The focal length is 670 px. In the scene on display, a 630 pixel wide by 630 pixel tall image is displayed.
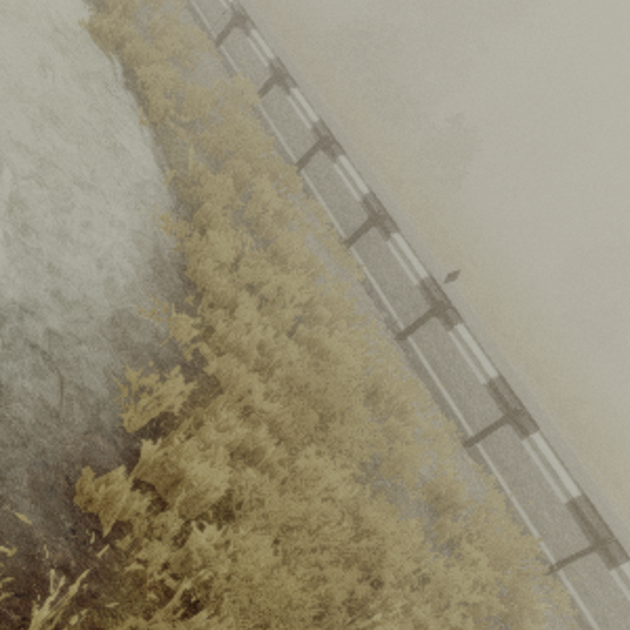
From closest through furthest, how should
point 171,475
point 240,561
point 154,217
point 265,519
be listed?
point 240,561, point 171,475, point 265,519, point 154,217

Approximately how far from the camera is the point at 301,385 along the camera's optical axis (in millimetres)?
6093

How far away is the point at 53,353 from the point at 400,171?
78.3 feet

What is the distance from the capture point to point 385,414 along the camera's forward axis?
26.5ft

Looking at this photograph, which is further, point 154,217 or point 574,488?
point 574,488

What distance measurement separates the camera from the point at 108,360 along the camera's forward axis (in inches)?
196

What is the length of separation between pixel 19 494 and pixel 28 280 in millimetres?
2036

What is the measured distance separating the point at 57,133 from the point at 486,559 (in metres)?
6.19

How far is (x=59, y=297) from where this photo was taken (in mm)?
5119

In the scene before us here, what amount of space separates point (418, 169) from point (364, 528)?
2994cm

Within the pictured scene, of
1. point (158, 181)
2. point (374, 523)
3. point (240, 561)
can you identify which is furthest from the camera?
point (158, 181)

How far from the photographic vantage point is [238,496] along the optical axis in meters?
4.99

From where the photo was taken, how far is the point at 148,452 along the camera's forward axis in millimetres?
4130

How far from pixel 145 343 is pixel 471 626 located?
376 cm

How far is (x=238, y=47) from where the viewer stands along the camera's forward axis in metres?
16.3

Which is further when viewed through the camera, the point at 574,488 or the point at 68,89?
the point at 574,488

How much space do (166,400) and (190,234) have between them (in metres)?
3.78

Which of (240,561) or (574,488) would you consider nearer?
(240,561)

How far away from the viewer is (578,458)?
1589cm
